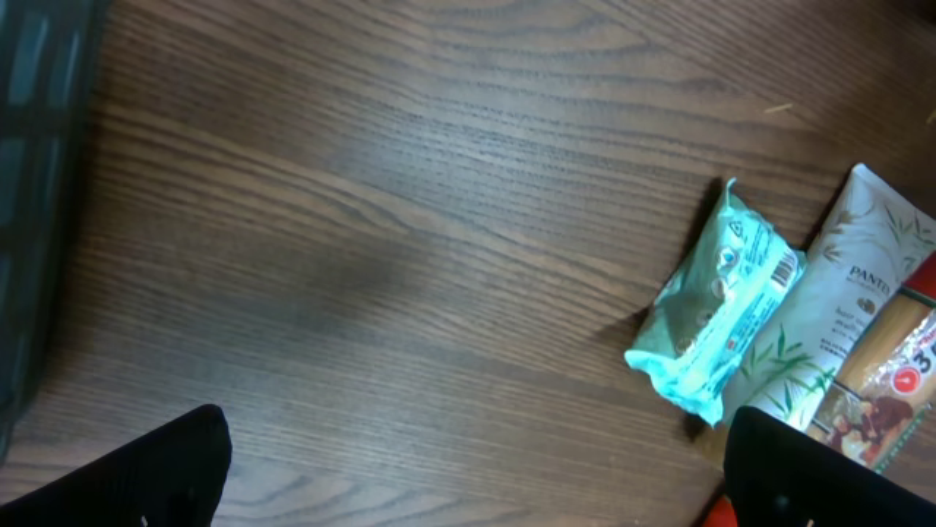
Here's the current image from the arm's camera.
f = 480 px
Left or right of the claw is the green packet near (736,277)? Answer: Right.
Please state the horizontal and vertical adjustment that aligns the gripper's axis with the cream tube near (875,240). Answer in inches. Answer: 9.8 in right and 1.6 in down.
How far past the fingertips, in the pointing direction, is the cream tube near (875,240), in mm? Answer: 194 mm.
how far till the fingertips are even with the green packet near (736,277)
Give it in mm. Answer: 161 mm.
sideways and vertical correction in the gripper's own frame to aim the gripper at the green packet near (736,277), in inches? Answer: 5.8 in right and 1.9 in down.
